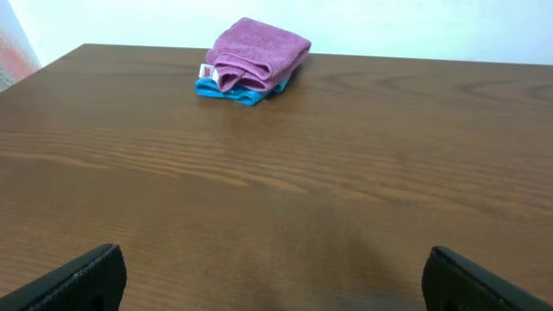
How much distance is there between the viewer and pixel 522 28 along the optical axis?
0.54 m

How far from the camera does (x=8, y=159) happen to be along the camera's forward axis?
38.7cm

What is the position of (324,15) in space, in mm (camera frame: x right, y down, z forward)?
(87, -252, 581)

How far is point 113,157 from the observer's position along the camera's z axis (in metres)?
0.38

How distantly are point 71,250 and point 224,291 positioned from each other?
5.72 inches

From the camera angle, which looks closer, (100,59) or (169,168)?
(169,168)

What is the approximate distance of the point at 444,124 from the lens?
41.4cm

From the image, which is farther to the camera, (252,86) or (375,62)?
(375,62)

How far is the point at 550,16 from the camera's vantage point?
51.7cm

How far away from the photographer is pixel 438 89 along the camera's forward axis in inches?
19.02

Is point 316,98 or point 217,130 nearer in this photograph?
point 217,130

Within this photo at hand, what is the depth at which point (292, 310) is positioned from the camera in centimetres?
24.0

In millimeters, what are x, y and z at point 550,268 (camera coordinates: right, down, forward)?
(215, 89, 260)

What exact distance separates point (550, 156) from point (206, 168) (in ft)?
1.25

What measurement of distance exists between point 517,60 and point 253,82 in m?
0.47

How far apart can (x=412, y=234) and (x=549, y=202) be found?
14.4 cm

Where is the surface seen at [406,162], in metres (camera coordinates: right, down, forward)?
(0.144, 0.007, 0.362)

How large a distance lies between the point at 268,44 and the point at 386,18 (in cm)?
23.8

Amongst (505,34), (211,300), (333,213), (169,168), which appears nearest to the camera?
(211,300)

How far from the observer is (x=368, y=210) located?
1.018 feet

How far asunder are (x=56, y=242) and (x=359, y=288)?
0.874ft

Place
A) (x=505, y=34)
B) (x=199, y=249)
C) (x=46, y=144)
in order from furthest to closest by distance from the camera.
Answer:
(x=505, y=34) → (x=46, y=144) → (x=199, y=249)

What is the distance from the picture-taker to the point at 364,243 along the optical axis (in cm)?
28.3
